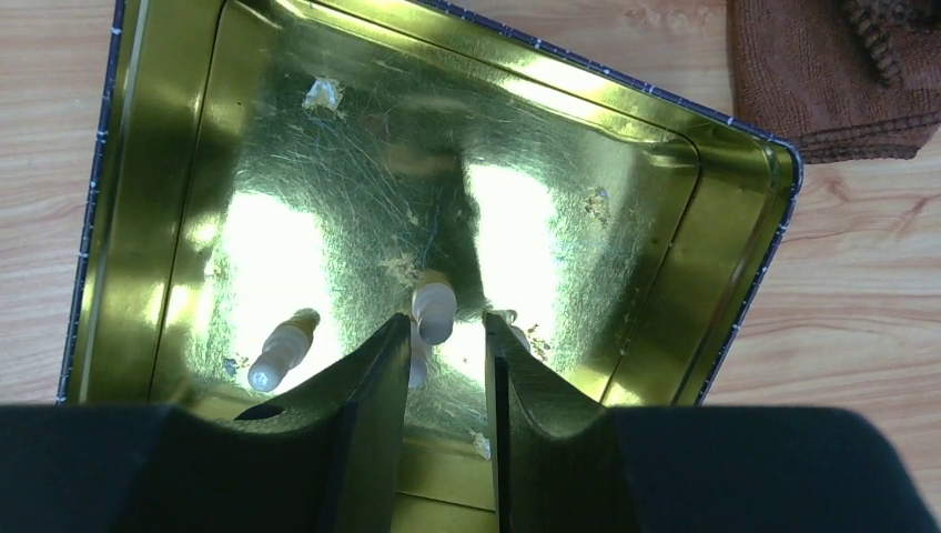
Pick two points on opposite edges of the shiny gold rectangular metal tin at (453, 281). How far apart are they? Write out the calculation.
Real size ≈ 16.8 cm
Endpoints: (105, 156), (711, 375)
Size in the image = √((711 − 105)² + (375 − 156)²) = 644 px
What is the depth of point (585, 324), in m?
0.185
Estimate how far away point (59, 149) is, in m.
0.155
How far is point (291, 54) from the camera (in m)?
0.151
